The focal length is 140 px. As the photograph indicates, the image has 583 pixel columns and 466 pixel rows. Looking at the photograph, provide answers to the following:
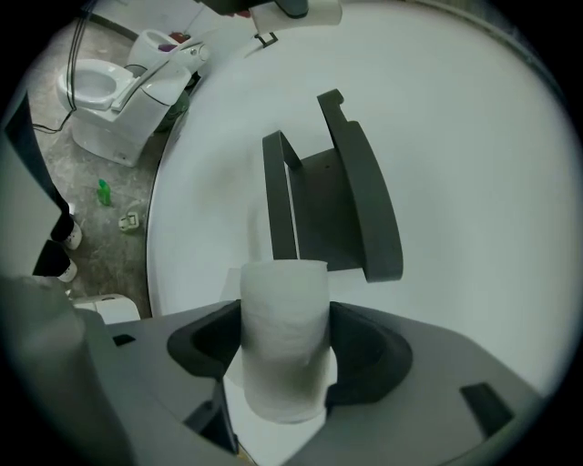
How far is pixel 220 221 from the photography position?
0.918 ft

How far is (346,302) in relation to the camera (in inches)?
6.07

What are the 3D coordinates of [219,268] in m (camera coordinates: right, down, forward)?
(-0.154, 0.075, 0.267)

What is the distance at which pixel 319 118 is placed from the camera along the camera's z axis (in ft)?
0.678

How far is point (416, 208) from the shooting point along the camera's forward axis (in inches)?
5.14

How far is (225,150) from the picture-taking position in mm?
297

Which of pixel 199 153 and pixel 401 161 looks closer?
pixel 401 161

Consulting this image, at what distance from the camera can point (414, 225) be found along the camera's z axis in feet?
0.427

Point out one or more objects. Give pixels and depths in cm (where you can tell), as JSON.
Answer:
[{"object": "dark holder", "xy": [331, 196]}, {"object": "fuller toilet paper roll", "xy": [283, 342], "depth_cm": 6.8}]

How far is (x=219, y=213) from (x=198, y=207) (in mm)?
103

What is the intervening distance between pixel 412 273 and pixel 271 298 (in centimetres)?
16.0

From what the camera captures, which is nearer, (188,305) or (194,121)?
(188,305)

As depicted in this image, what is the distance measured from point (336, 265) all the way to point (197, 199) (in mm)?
379

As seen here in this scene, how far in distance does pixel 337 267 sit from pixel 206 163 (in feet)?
1.363

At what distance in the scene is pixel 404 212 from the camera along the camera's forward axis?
0.137m

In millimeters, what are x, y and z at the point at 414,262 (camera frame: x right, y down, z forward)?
(142, 34, 126)

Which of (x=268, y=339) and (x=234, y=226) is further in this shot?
(x=234, y=226)

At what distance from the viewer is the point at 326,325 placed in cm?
7.9
